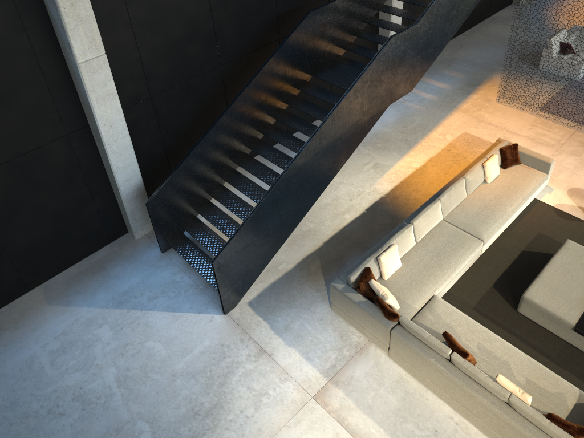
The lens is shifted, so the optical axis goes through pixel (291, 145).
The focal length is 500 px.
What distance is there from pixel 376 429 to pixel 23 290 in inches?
222

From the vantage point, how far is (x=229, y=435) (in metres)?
5.92

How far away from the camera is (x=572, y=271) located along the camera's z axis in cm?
700

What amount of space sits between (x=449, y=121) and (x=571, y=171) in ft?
8.51

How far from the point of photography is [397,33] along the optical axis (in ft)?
24.9

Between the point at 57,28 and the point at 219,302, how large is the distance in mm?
4446

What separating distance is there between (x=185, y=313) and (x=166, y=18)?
445cm

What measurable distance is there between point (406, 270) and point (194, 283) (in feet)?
10.6

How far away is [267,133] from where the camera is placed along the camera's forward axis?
344 inches

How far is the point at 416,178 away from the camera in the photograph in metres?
9.47

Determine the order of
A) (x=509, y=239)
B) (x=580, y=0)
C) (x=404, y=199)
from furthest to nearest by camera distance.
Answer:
(x=580, y=0) > (x=404, y=199) > (x=509, y=239)

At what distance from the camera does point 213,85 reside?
8.84 metres

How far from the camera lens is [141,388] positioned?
6.47m

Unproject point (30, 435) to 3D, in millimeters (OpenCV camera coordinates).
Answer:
(-3179, 3520, 6085)

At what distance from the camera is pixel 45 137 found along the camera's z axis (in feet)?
23.3

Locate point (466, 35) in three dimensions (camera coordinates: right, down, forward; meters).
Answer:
(5.03, -3.17, 14.41)

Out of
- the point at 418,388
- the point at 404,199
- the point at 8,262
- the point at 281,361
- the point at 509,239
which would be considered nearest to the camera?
the point at 418,388

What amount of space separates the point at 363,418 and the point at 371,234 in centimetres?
302

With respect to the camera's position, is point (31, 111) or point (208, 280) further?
point (208, 280)

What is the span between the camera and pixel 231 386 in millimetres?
6402

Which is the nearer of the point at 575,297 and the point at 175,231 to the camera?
the point at 575,297

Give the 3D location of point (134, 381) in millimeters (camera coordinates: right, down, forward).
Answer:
(-2056, 3088, 6549)

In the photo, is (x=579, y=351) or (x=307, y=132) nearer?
(x=579, y=351)
